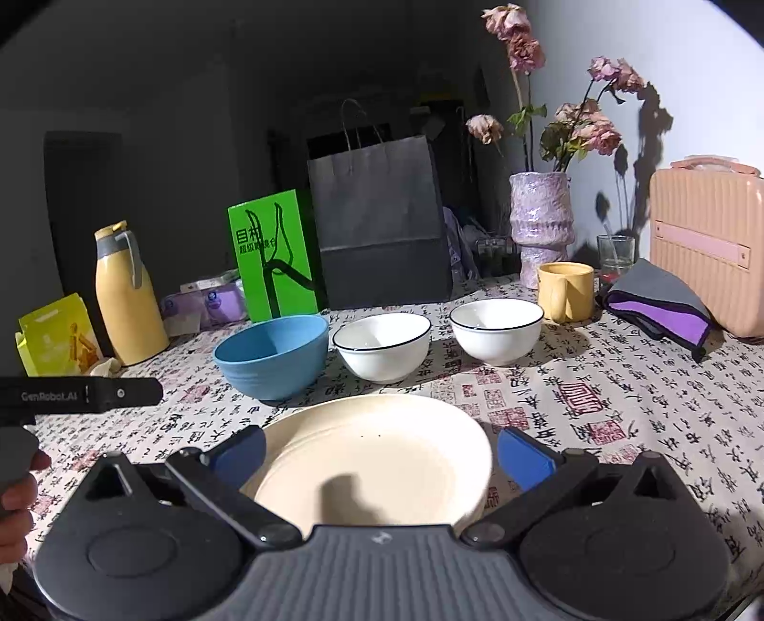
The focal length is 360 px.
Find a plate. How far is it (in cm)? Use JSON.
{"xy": [370, 460], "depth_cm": 27.6}
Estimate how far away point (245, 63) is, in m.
2.43
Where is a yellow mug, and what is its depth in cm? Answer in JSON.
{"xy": [566, 285], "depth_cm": 46.1}
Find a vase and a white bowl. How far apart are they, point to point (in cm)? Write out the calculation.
Vase: pixel (542, 214), depth ~ 61.0 cm
White bowl: pixel (388, 352), depth ~ 37.2 cm
Difference in the image plane ~ 40.3 cm
Depth difference = 61.0 - 37.2 = 23.8 cm
Total distance = sqrt(difference in the image plane**2 + depth difference**2) = sqrt(40.3**2 + 23.8**2) = 46.8 cm
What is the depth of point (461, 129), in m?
2.76
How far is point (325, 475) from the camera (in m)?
0.27
